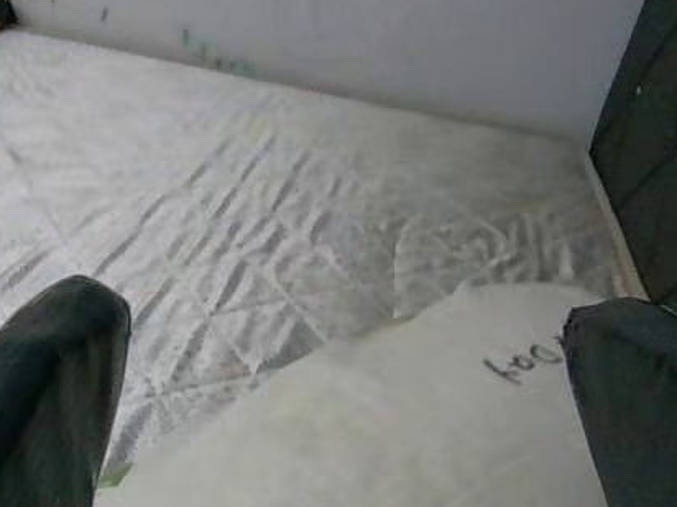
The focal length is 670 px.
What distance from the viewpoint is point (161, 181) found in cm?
94.8

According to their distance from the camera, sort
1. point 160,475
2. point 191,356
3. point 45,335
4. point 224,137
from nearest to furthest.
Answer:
1. point 45,335
2. point 160,475
3. point 191,356
4. point 224,137

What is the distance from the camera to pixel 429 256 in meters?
0.89

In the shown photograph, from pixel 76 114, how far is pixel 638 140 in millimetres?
894

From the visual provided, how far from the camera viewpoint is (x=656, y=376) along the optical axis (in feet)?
0.26

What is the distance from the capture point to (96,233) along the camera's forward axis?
31.61 inches

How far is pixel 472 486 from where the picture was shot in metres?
0.35

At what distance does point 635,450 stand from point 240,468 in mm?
304

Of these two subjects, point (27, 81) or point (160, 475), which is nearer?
point (160, 475)

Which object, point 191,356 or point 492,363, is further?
point 191,356

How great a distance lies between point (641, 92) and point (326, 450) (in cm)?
94.5

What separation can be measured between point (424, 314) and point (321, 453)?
10.59 inches

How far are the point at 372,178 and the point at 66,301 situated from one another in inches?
38.98

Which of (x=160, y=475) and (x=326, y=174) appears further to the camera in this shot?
(x=326, y=174)

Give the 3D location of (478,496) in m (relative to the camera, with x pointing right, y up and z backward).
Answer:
(0.072, -0.125, -0.343)

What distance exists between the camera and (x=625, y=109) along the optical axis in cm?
115.8

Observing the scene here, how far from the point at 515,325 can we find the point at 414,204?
510 millimetres

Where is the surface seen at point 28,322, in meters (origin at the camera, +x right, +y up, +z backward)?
(-0.037, -0.008, -0.077)

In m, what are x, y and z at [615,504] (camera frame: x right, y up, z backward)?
(0.037, -0.034, -0.091)

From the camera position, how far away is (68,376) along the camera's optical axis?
0.239 feet

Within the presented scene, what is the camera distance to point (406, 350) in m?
0.49

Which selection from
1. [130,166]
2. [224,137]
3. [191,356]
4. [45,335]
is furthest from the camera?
[224,137]

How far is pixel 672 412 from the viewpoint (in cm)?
7.7
